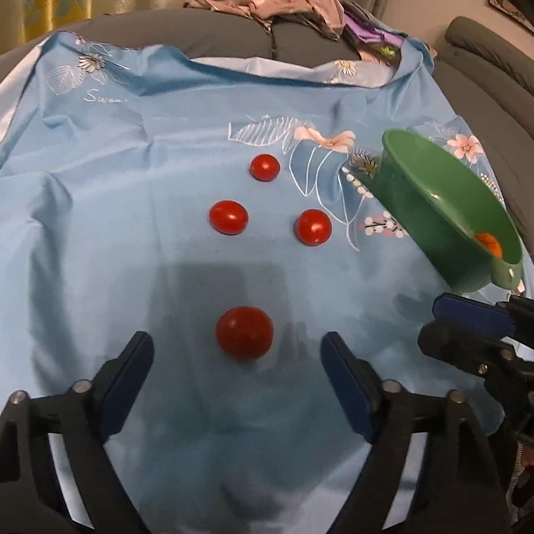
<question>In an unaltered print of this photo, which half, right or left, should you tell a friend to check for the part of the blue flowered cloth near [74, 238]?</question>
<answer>left</answer>
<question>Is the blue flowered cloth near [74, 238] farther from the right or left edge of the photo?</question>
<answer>right</answer>
